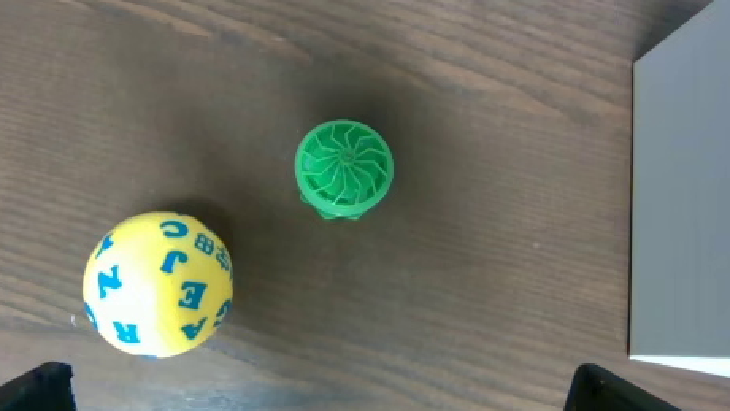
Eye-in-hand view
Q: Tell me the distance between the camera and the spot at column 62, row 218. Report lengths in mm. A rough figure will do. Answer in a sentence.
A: Looking through the camera, the spot at column 62, row 218 is about 259 mm away.
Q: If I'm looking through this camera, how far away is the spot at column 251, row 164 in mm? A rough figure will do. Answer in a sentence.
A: In camera coordinates, the spot at column 251, row 164 has a depth of 286 mm.
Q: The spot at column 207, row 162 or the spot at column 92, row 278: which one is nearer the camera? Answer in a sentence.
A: Looking at the spot at column 207, row 162 and the spot at column 92, row 278, the camera sits closer to the spot at column 92, row 278.
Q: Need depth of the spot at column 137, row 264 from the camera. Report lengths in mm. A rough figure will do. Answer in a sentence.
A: The spot at column 137, row 264 has a depth from the camera of 200 mm.
